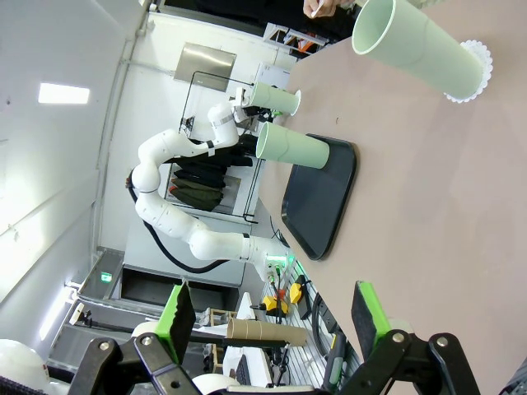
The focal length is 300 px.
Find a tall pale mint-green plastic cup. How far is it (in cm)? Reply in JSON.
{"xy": [394, 33], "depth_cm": 24.2}
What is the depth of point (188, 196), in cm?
430.3
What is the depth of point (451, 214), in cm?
31.7
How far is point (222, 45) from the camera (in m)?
3.957
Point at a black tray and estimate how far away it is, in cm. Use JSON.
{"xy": [315, 197], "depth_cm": 70.4}
